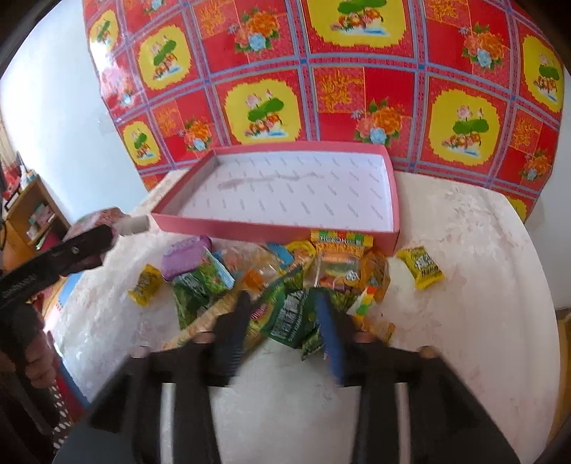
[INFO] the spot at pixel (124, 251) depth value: 0.252 meters.
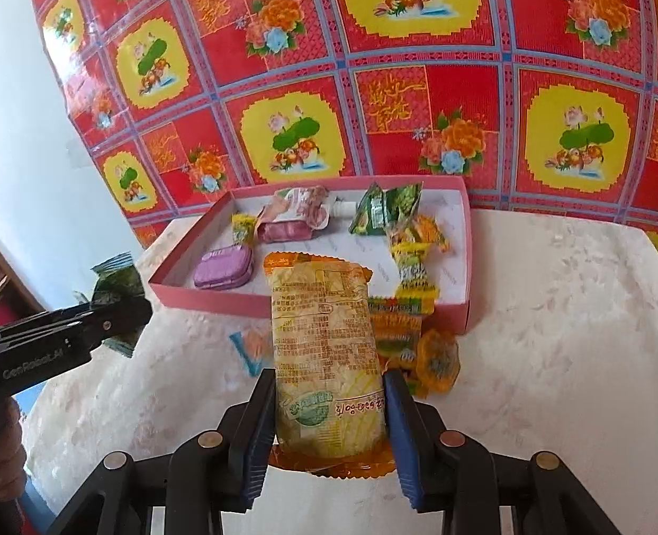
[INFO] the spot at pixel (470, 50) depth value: 0.213 meters.
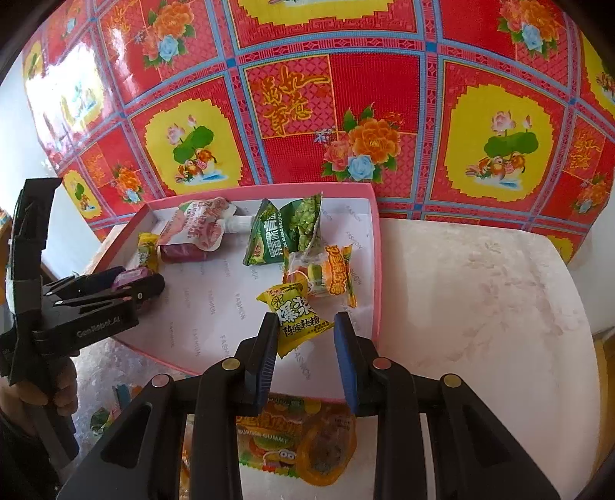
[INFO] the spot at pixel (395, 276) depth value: 0.169 meters.
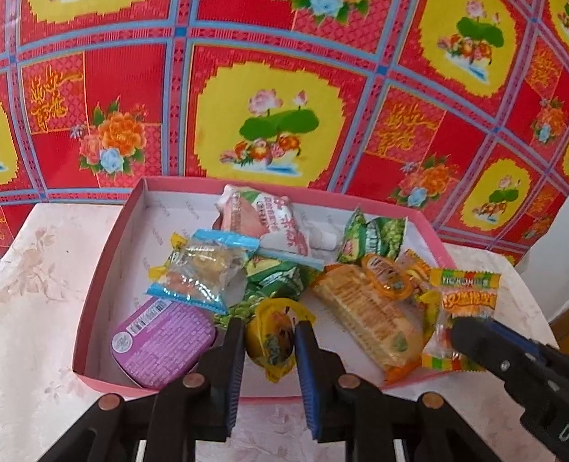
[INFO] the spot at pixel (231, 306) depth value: 0.149 meters.
